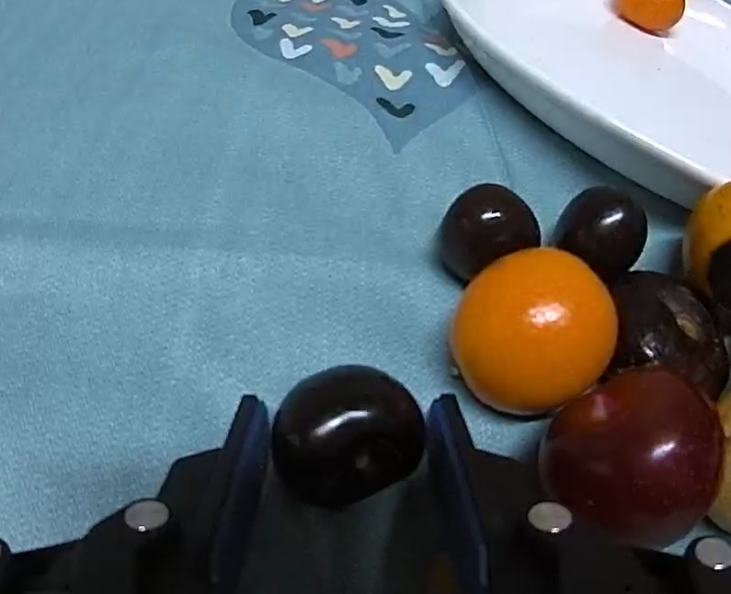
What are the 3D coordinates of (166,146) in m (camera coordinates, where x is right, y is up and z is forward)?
(-0.066, 0.050, 0.176)

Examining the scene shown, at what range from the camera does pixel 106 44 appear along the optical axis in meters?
0.213

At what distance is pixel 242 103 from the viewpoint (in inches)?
7.64

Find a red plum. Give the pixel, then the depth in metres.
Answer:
(633, 454), 0.095 metres

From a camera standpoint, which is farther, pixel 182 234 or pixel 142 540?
pixel 182 234

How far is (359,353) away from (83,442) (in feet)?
0.230

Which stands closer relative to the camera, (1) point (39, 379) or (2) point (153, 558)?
(2) point (153, 558)

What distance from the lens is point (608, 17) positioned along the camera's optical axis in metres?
0.288

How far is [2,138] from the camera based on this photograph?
171mm

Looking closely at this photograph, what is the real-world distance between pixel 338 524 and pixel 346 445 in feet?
0.076

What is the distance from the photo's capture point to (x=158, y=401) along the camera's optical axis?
0.125 m

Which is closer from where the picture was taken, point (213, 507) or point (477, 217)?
point (213, 507)

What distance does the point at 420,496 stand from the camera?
11.9 cm

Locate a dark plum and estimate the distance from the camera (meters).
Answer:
(348,436), 0.104 meters

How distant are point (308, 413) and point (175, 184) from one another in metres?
0.096

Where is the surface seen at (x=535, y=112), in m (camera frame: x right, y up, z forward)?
(0.062, 0.066, 0.191)

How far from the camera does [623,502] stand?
0.094m

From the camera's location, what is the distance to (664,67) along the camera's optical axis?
260 mm

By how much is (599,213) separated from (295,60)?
136mm
